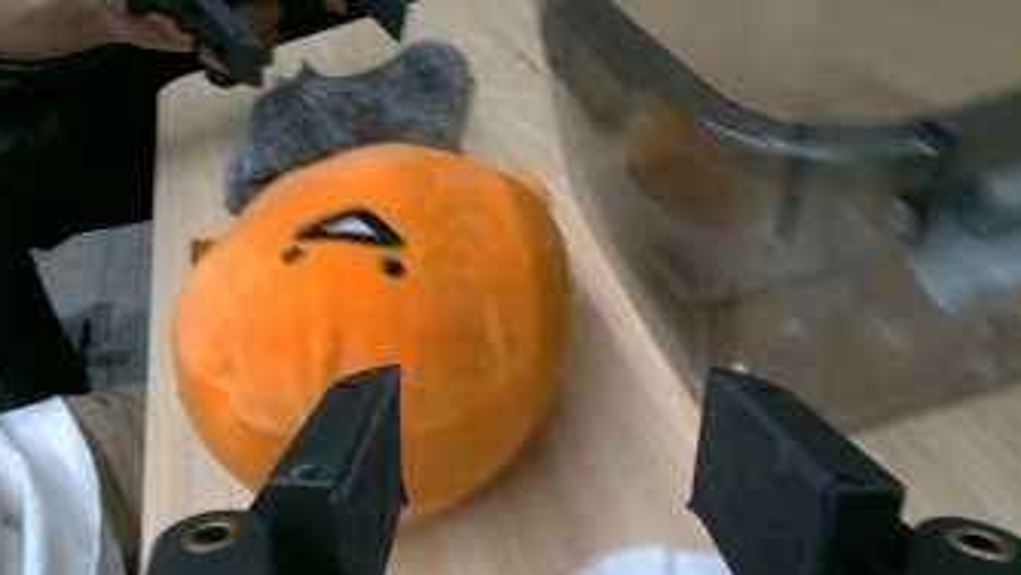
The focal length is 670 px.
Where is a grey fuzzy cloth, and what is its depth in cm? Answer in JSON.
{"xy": [398, 102], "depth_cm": 36.7}
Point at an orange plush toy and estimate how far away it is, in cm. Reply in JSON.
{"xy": [389, 261], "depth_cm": 17.1}
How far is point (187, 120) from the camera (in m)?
0.491
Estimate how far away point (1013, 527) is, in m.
0.194
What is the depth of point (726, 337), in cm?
18.9
